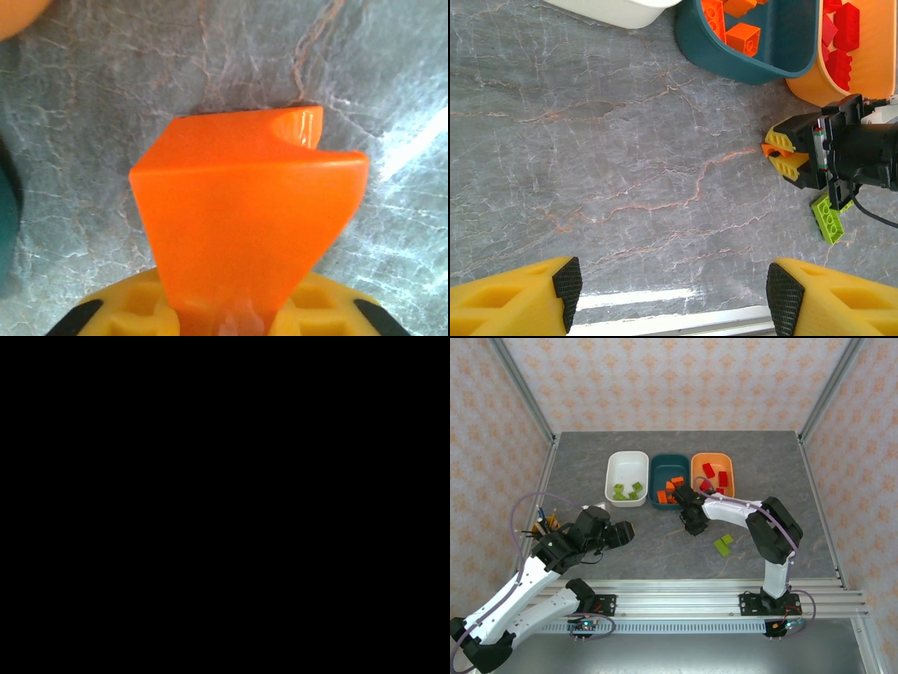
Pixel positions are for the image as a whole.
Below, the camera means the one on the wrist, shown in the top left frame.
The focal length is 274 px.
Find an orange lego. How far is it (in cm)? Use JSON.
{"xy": [245, 217], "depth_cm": 4.8}
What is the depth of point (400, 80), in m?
0.062
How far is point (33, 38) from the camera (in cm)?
7.8
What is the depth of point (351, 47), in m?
0.061
